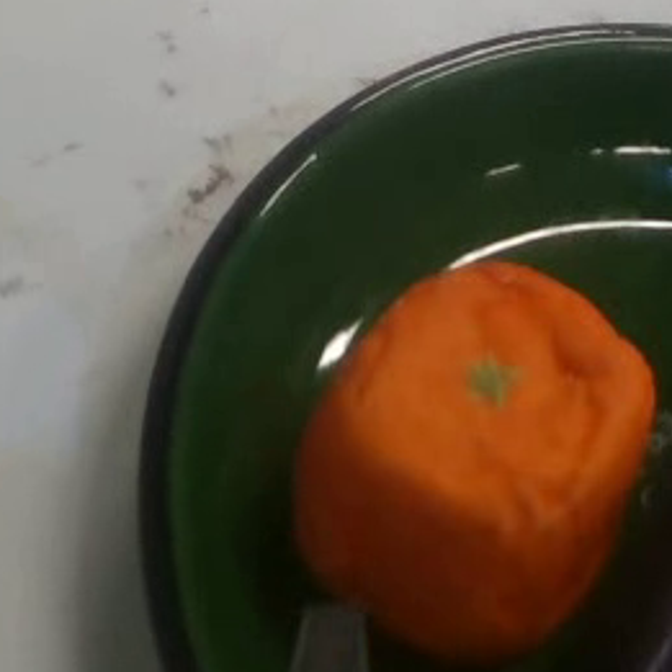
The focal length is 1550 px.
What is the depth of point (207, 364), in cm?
27.7
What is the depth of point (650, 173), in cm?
35.0
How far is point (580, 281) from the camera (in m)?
0.336
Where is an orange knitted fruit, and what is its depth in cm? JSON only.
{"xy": [475, 441], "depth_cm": 25.3}
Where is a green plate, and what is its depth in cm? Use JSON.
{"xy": [634, 160], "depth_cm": 34.9}
